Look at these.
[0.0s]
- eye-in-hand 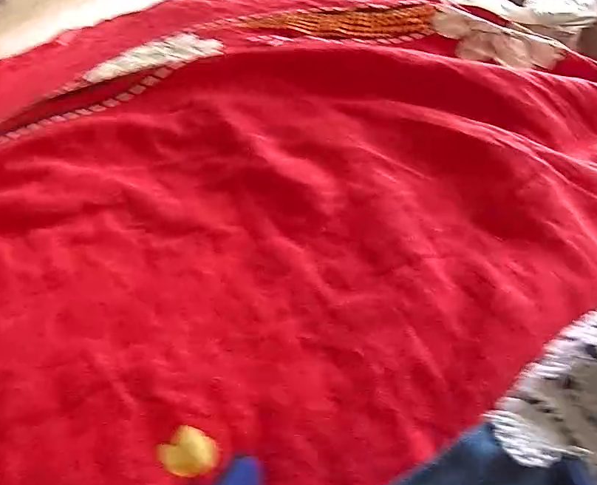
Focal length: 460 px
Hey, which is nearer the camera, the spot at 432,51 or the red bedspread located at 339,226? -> The red bedspread located at 339,226.
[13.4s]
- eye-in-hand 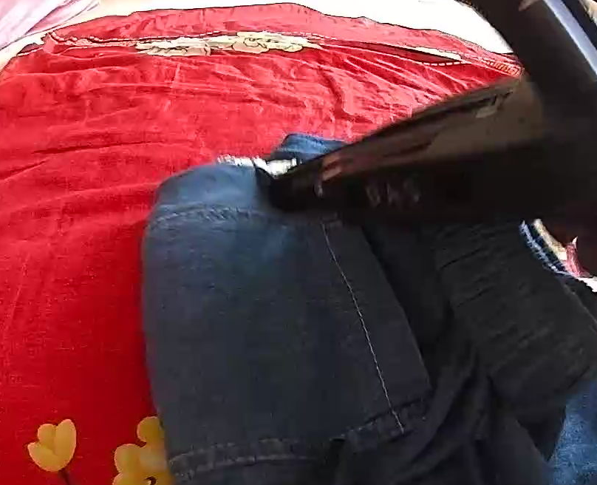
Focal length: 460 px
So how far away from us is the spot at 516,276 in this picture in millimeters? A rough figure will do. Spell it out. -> One hundred twenty-four millimetres.
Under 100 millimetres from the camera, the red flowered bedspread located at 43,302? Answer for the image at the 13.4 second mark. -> Nope.
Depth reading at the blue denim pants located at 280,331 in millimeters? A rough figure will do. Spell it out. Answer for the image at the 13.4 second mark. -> One hundred thirty-two millimetres.
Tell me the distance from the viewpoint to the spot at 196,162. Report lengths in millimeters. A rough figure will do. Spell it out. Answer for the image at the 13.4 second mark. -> Two hundred sixty-four millimetres.
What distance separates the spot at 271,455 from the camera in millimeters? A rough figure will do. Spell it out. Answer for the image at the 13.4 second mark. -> One hundred eight millimetres.
